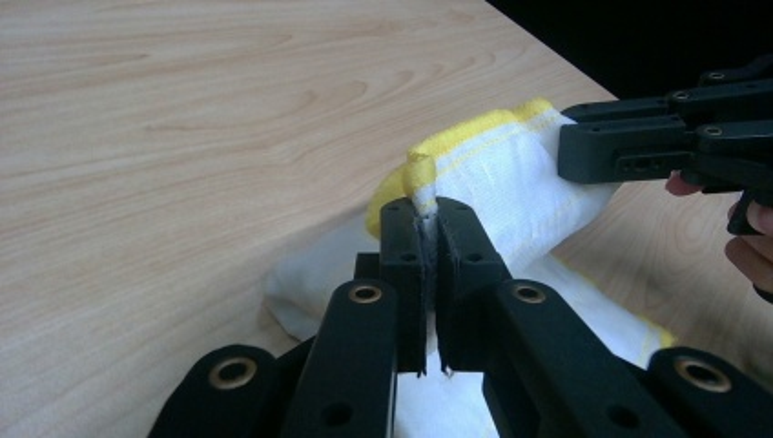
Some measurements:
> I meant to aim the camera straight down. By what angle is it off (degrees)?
around 43 degrees
